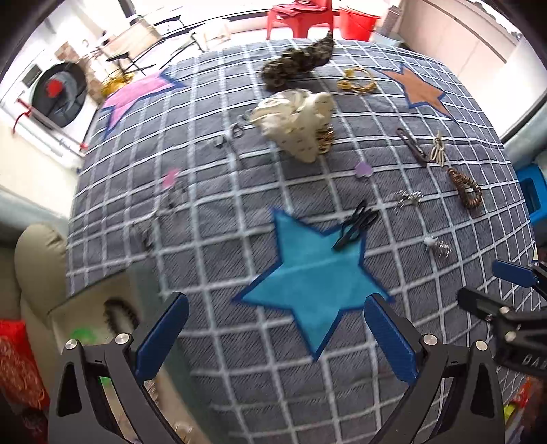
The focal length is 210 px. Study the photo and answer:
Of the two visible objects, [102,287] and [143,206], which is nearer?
[102,287]

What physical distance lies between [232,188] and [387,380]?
236 mm

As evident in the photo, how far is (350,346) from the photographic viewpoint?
0.15 metres

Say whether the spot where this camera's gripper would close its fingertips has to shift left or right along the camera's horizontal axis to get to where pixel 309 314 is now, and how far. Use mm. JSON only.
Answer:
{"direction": "right", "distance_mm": 27}

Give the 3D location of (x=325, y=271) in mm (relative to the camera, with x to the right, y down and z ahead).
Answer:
(41, 32, 170)

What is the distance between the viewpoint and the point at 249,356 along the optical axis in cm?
15.6

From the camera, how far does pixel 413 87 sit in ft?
0.73

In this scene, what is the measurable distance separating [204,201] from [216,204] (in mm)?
13

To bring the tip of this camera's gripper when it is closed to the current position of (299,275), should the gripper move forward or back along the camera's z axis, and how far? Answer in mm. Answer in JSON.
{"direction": "forward", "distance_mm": 40}

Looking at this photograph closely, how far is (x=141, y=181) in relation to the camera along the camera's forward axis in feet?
0.66

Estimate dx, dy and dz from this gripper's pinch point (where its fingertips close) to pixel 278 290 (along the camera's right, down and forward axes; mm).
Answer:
(3, 12, 37)

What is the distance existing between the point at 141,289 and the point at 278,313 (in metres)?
0.12

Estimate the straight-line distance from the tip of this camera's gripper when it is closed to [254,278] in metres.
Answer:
0.04

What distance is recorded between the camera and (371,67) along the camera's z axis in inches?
9.22

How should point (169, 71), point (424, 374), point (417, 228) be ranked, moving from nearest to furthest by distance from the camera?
point (424, 374) → point (417, 228) → point (169, 71)

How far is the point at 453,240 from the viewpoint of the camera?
0.17 m

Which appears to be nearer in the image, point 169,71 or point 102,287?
point 102,287

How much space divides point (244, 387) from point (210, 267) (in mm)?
113

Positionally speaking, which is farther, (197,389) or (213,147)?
(213,147)

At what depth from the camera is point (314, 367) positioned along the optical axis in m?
0.15

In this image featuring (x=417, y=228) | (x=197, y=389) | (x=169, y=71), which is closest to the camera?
(x=197, y=389)

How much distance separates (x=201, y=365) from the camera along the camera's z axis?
154 mm

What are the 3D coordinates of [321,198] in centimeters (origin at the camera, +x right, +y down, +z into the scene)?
(4.0, -3.1, 18.3)

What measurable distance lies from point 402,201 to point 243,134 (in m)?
0.18

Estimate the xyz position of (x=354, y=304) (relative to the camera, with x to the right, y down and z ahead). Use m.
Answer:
(0.066, 0.060, 0.162)

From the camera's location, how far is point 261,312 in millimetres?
164

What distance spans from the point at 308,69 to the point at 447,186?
22.0 centimetres
